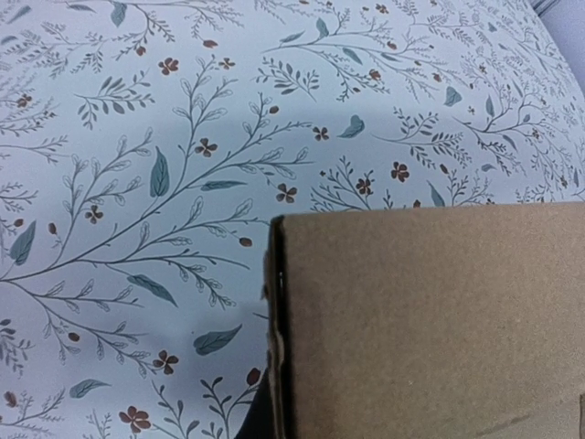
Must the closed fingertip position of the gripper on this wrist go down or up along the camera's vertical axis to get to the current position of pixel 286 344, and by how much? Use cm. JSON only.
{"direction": "up", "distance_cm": 3.1}

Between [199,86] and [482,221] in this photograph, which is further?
[199,86]

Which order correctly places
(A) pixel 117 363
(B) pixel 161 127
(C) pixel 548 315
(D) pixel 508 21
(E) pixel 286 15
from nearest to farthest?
(C) pixel 548 315, (A) pixel 117 363, (B) pixel 161 127, (E) pixel 286 15, (D) pixel 508 21

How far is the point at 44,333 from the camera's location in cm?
14.8

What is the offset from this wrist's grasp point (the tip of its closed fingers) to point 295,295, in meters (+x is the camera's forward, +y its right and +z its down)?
(-0.038, 0.001, -0.038)

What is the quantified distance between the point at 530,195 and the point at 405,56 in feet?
0.656

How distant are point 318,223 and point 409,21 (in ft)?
1.120

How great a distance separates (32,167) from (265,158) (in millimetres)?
173

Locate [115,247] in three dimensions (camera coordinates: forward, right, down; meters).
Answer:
(0.174, -0.109, 0.020)

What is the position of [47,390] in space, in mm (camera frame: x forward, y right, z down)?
(139, -159, 115)

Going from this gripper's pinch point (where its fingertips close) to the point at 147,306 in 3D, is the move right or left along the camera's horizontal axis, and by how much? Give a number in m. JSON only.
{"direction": "left", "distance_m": 0.086}

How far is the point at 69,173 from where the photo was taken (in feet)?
0.579

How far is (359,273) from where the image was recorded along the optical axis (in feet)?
0.185

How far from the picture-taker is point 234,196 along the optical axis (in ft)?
0.651

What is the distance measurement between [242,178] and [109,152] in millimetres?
96

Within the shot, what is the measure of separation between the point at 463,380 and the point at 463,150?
26.4 centimetres

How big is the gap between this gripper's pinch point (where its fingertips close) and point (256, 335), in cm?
9.3

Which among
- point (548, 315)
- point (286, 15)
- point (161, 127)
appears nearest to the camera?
point (548, 315)

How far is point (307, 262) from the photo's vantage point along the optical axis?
57 millimetres

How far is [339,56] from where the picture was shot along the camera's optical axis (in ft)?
0.814

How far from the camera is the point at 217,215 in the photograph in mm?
193

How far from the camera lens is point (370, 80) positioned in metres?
0.249

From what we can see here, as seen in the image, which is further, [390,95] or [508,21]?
[508,21]

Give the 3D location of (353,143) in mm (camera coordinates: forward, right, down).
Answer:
(228, 48, -54)

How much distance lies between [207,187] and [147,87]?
9.4 cm

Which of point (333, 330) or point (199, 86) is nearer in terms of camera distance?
point (333, 330)

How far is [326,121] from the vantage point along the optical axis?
0.228 meters
